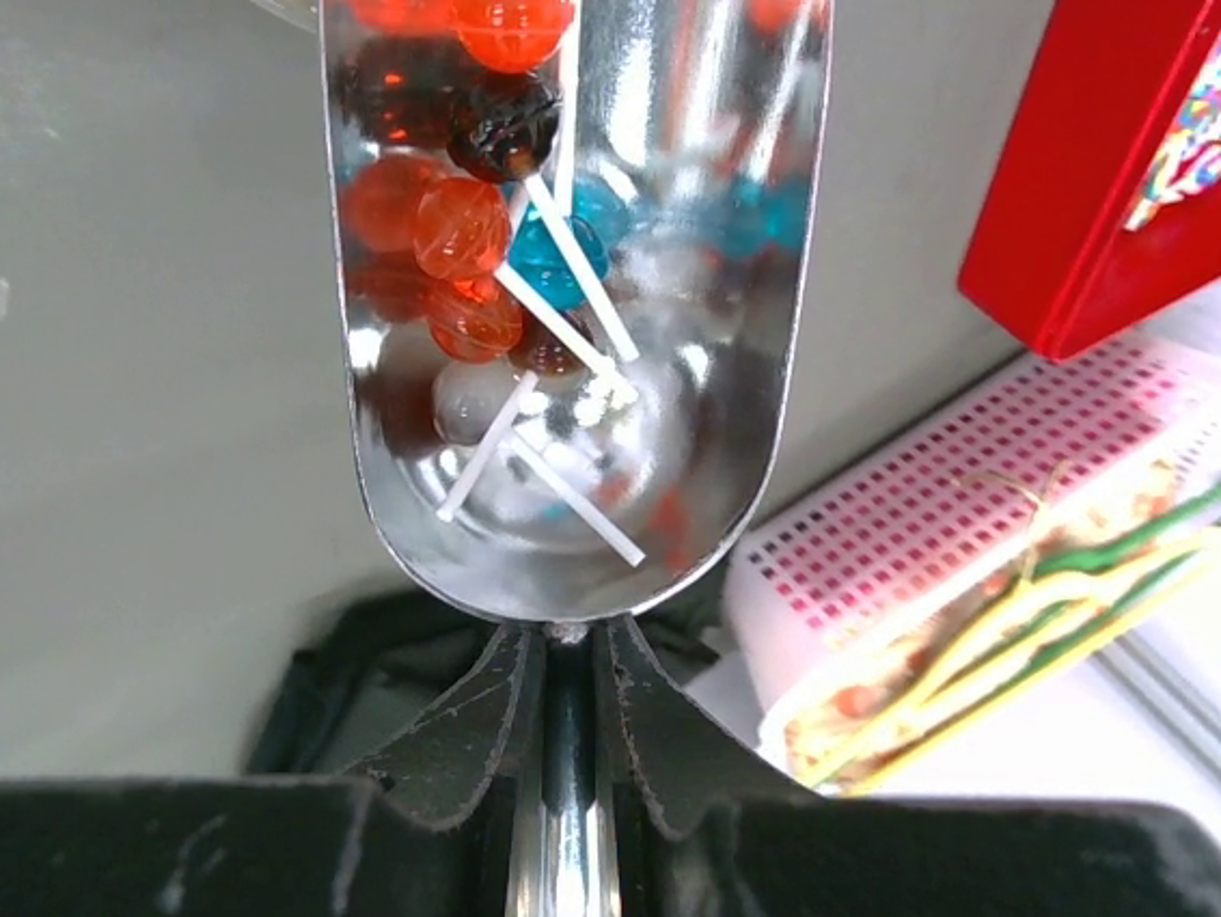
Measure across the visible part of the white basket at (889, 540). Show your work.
True span ≈ 29.8 cm
Edges: (749, 663), (1169, 341)
Span in pixels = √((1169 - 749)² + (663 - 341)²) = 529 px
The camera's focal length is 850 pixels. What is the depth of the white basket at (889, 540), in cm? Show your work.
Distance = focal length · true span / span in pixels = 850 · 29.8 / 529 = 47.9 cm
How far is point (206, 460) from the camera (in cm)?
26.1
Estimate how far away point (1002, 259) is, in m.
0.382
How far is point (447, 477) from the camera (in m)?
0.118
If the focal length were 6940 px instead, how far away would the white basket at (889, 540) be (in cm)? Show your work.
Distance = focal length · true span / span in pixels = 6940 · 29.8 / 529 = 390.9 cm
